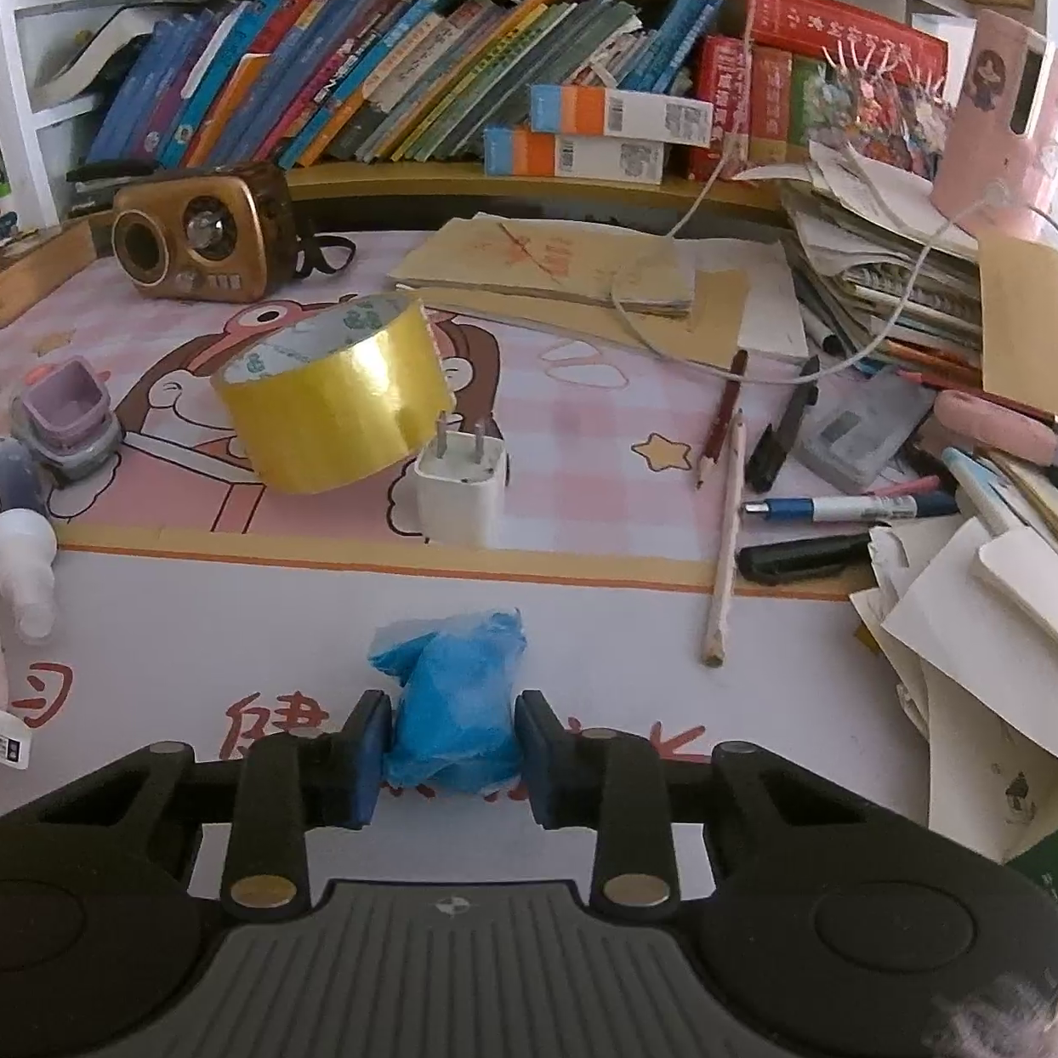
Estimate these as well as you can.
If you stood opposite the camera facing the lens, which side is the gold radio on, left or right?
right
Which side of the white charger plug is the inner side, facing the gold radio, in the image, left or right?
left
Moving straight from the camera at a steady speed, which of the gold radio or the white charger plug would be reached sooner?
the white charger plug
Suppose a camera move to centre the purple-grey small container at (64, 416) is too large. Which side of centre will the purple-grey small container at (64, 416) end up on, right or left?
right
